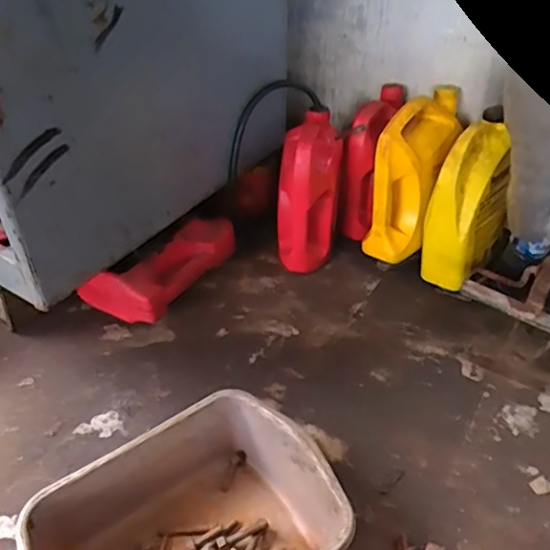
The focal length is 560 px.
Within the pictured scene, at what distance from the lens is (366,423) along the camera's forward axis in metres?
0.856

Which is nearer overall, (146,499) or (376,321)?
(146,499)

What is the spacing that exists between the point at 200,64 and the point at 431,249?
508 millimetres

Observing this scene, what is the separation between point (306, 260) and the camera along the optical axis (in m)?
1.052

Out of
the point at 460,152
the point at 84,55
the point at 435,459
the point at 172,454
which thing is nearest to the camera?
the point at 84,55

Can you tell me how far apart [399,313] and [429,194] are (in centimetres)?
22.2

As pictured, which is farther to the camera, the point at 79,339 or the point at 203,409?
the point at 79,339

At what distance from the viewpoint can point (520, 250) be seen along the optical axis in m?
0.937

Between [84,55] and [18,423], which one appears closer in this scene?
[84,55]

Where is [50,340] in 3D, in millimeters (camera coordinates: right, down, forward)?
(-389, 113, 965)

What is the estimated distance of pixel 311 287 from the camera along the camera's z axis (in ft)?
3.460

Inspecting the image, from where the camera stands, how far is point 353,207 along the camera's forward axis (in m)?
1.099

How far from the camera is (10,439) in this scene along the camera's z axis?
0.816 m

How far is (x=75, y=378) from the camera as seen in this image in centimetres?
91.3

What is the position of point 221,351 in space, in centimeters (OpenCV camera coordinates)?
(-9.2, 13.0, 94.7)

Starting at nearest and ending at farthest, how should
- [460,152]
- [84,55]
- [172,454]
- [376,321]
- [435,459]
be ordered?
[84,55], [172,454], [435,459], [460,152], [376,321]

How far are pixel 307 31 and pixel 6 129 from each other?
2.061 feet

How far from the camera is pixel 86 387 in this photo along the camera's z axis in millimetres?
903

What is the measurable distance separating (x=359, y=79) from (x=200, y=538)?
837mm

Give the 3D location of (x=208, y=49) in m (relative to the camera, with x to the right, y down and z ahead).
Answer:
(-0.098, -0.334, 0.826)

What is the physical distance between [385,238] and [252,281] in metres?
0.265

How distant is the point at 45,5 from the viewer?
531 millimetres

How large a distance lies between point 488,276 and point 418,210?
0.178 metres
